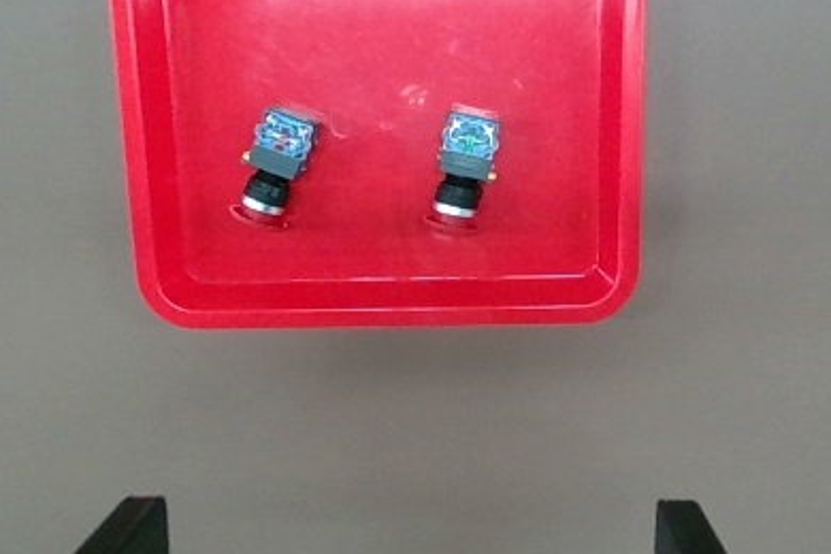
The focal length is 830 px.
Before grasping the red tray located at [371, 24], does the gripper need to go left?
yes
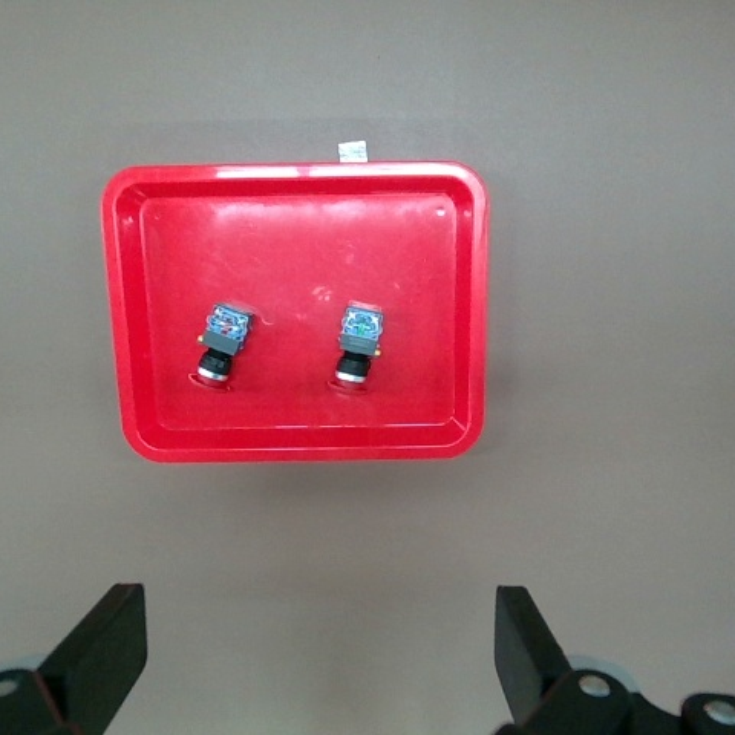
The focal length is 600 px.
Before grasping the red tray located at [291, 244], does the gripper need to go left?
yes
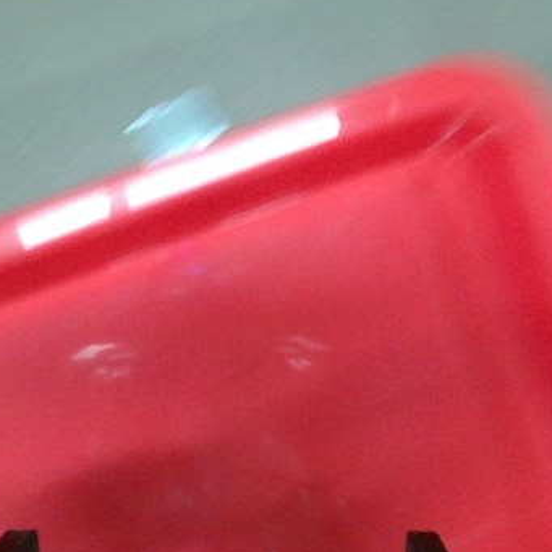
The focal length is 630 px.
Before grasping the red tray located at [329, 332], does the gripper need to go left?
no
